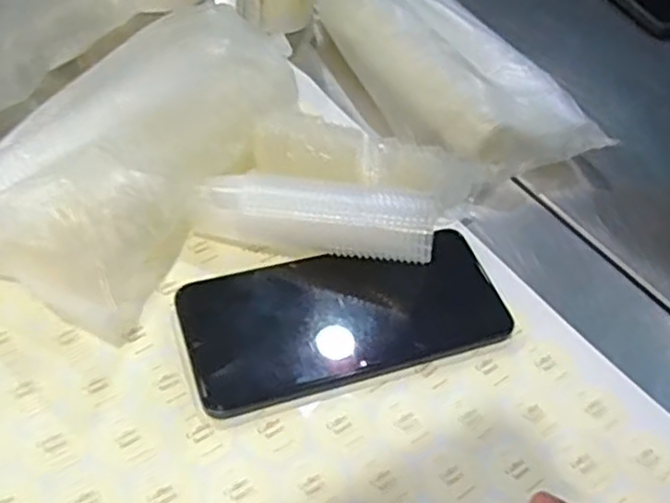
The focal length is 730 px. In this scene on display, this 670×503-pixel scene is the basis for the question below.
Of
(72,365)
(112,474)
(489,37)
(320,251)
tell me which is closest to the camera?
(112,474)

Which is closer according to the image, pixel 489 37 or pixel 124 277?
pixel 124 277

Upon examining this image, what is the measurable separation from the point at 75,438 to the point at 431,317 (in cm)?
17.5

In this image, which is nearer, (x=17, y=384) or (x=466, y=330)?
(x=17, y=384)

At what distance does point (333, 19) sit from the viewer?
1.668ft

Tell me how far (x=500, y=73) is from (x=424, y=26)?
0.197ft

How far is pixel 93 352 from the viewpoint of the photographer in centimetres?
35.1

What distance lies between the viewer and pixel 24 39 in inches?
17.39

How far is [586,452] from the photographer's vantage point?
0.335m

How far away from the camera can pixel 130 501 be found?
0.305 meters

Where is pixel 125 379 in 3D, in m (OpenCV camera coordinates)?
(-0.097, 0.060, 0.342)

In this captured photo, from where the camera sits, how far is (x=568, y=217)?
1.439ft

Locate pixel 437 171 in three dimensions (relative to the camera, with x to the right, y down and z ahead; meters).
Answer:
(0.059, -0.046, 0.411)

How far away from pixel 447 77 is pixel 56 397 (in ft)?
0.955

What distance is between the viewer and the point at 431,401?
1.137 ft

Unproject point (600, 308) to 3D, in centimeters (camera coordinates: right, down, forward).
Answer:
(14.6, 3.1, 39.1)

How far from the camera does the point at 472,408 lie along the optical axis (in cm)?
34.7

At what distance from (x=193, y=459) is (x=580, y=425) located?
0.181 metres

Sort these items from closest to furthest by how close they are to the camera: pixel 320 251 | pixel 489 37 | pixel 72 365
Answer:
pixel 72 365
pixel 320 251
pixel 489 37

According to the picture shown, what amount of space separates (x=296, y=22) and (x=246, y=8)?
3.6cm

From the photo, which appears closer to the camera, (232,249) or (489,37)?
(232,249)

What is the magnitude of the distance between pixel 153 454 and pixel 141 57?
0.712ft

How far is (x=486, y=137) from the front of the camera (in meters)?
0.426
